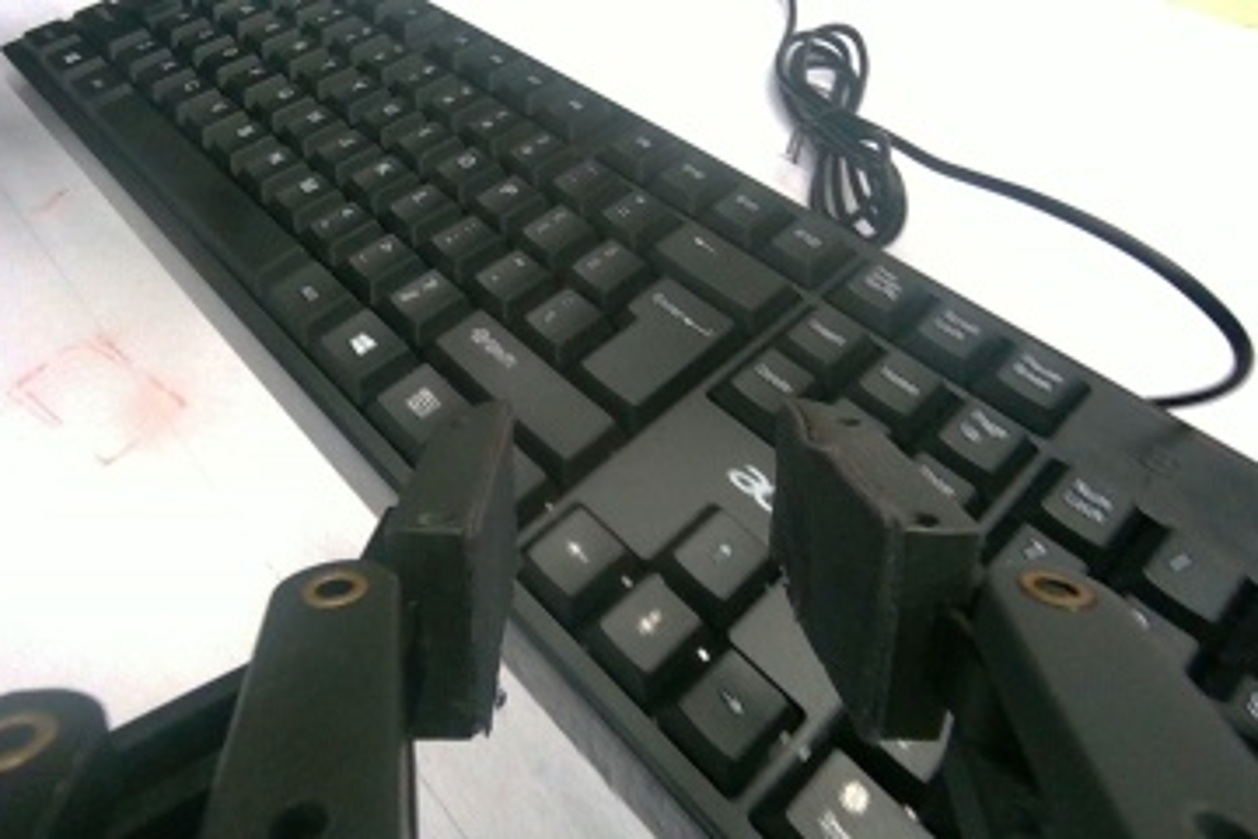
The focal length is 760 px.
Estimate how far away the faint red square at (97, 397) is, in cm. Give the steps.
Physical span ≈ 2.5 cm
Edge pixels: (67, 436), (127, 359)
Span in pixels = √((127 − 67)² + (436 − 359)²) = 98 px
Distance from the camera = focal length × physical span ÷ span in pixels = 760 × 2.5 ÷ 98 = 19.4 cm
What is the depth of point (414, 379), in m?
0.167
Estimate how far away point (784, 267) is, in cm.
18.6
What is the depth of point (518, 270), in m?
0.185
